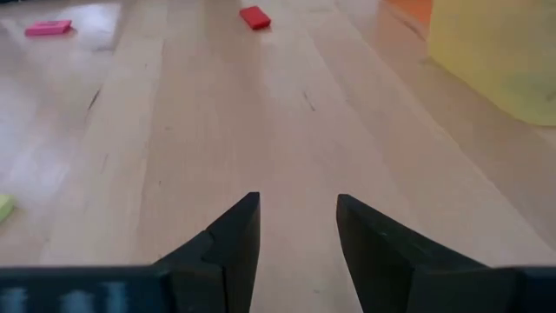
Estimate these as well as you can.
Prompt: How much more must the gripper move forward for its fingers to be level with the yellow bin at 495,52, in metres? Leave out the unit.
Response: 0.09

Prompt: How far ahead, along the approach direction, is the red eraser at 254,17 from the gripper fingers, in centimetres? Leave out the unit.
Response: 23

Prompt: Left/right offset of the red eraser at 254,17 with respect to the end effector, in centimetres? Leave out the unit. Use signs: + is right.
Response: -4

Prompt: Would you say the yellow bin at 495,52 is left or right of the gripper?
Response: right

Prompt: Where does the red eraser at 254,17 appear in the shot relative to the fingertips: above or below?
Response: above

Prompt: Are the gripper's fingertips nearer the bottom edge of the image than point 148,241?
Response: no

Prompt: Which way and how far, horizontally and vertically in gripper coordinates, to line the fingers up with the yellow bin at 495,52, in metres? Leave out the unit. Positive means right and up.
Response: 0.12, 0.06

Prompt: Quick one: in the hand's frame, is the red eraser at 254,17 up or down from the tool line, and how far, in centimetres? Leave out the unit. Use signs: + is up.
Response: 9

